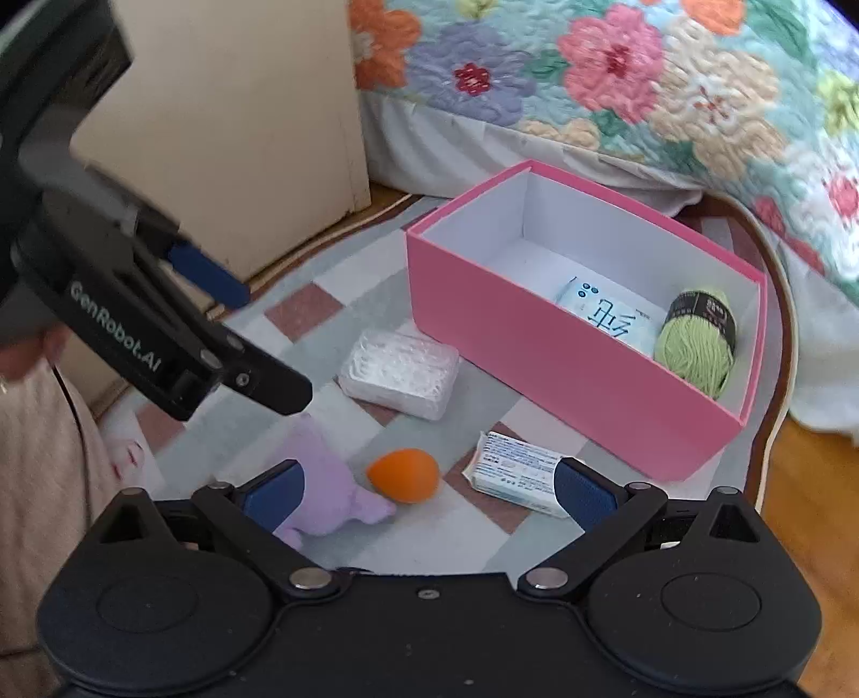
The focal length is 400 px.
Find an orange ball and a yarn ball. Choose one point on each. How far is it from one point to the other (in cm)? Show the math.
Orange ball: pixel (407, 475), depth ~ 26.6 cm
Yarn ball: pixel (693, 350), depth ~ 27.9 cm
Gap across the image ~ 25.0 cm
Depth gap = 27.9 - 26.6 = 1.3 cm
Total distance = sqrt(gap across the image**2 + depth gap**2) = sqrt(25.0**2 + 1.3**2) = 25.0 cm
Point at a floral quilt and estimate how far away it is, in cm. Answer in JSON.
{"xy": [624, 73], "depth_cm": 31.3}
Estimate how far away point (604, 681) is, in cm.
3.5
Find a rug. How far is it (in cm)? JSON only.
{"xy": [350, 286], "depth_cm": 42.5}
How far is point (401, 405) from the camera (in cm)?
32.2
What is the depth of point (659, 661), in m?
0.034
